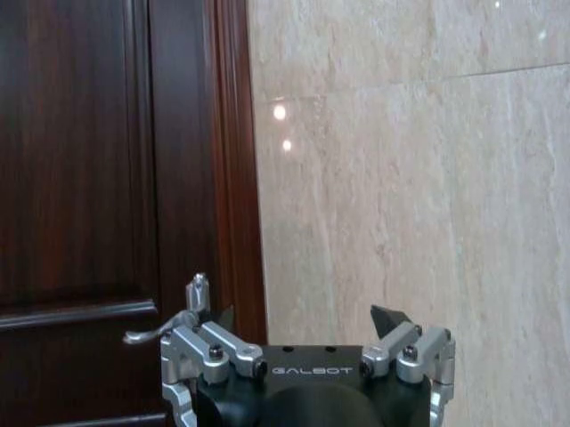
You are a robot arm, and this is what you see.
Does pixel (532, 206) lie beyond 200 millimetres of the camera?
Yes.
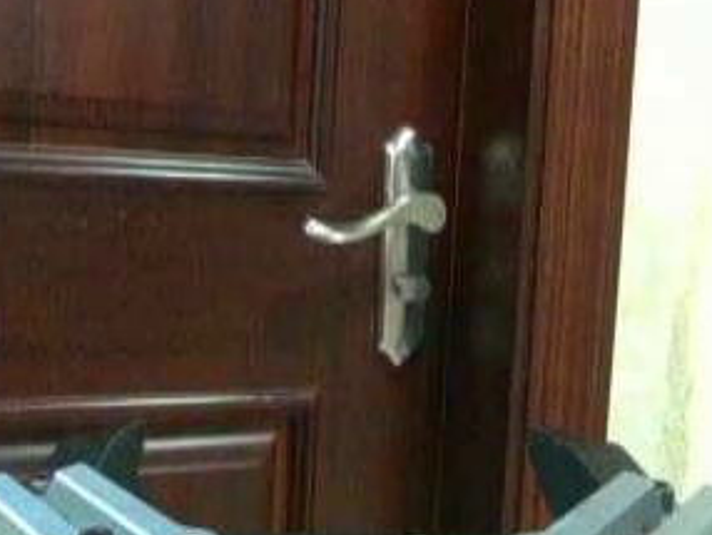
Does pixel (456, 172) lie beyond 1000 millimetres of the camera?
No.
